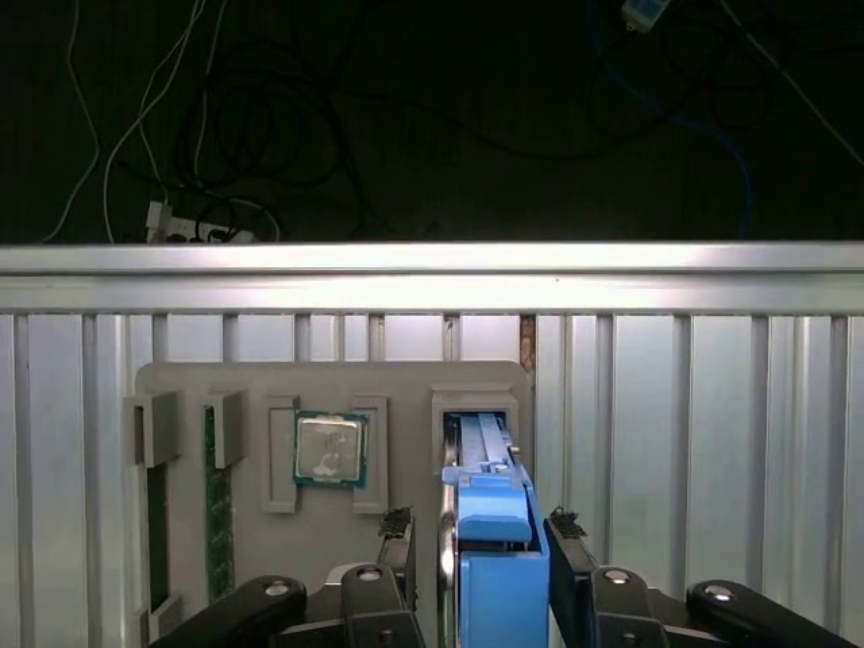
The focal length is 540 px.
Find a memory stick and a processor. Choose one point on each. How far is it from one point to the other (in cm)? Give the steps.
Memory stick: pixel (218, 500), depth ≈ 26.7 cm
Processor: pixel (332, 450), depth ≈ 26.6 cm
Difference across the image ≈ 6.4 cm
Depth difference = 26.7 - 26.6 = 0.1 cm
Straight-line distance = √(difference across the image² + depth difference²) = √(6.4² + 0.1²) = 6.4 cm
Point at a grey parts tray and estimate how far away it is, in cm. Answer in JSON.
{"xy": [324, 393], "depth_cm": 27.5}
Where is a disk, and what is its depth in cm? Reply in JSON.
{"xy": [496, 539], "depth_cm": 12.4}
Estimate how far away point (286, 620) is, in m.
0.10
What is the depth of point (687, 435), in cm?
27.8
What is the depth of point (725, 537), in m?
0.28
